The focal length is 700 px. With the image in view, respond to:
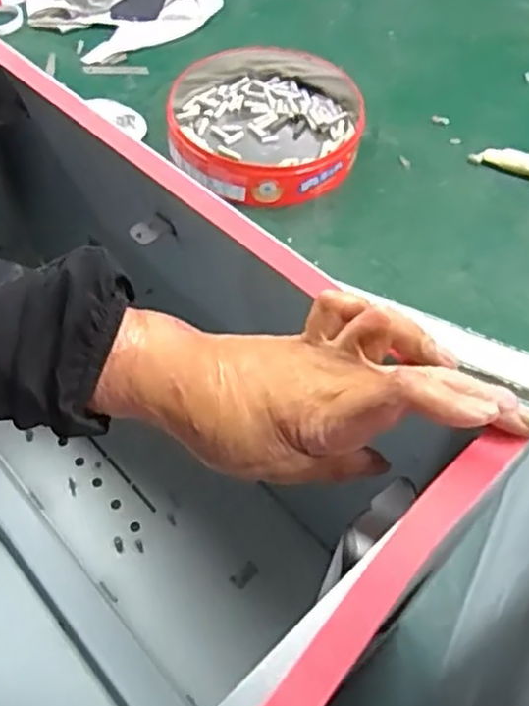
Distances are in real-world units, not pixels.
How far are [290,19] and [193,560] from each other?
847 millimetres

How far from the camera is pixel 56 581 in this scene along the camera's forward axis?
1.950ft

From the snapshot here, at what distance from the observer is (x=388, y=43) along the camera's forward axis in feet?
3.481

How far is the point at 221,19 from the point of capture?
106.8 centimetres

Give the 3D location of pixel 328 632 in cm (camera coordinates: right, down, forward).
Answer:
(2.0, 10.2, 27.9)

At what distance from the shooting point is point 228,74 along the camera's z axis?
3.142ft

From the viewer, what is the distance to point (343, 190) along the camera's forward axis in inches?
34.30

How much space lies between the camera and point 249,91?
948 mm

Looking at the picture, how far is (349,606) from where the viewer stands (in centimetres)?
28.3

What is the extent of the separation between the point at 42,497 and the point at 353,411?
0.403 meters

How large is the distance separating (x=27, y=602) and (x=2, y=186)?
364mm

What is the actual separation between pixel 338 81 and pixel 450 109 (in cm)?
15.5

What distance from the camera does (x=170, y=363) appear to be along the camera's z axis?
33.5 cm

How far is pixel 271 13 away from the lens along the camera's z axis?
3.586ft

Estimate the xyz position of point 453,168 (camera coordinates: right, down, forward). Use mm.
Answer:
(225, -234, 906)

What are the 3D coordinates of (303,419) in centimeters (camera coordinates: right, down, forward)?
(1.5, 2.9, 33.3)
